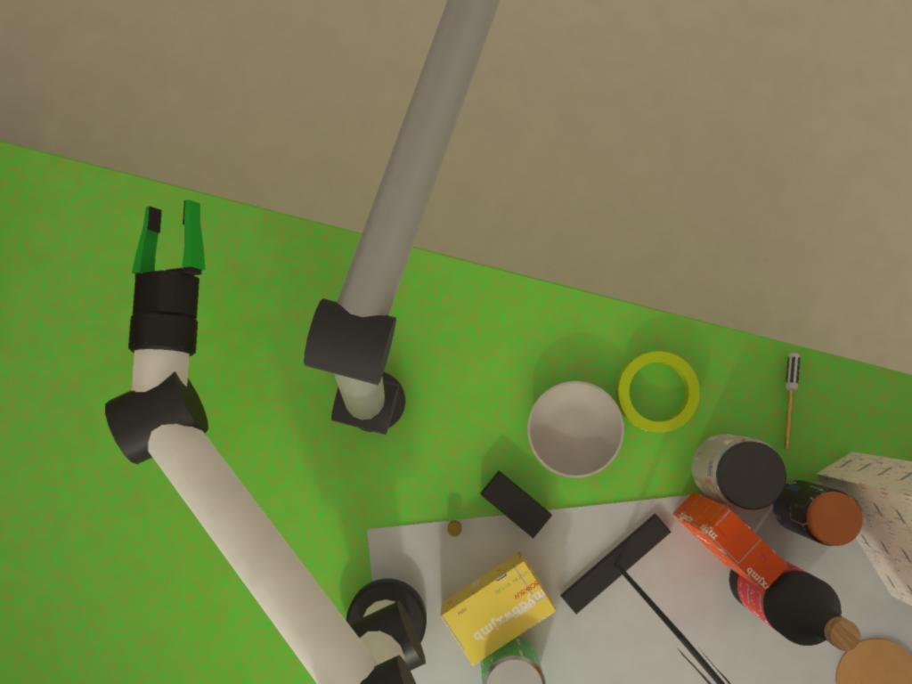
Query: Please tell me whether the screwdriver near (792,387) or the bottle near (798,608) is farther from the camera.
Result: The screwdriver
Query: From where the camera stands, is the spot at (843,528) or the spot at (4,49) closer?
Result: The spot at (843,528)
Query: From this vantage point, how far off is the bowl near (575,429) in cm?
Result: 135cm
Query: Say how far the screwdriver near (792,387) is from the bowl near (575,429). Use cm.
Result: 28cm
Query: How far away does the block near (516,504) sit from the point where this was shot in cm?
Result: 132cm
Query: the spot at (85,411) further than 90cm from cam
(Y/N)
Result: Y
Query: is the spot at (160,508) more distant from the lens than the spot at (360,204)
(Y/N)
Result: N
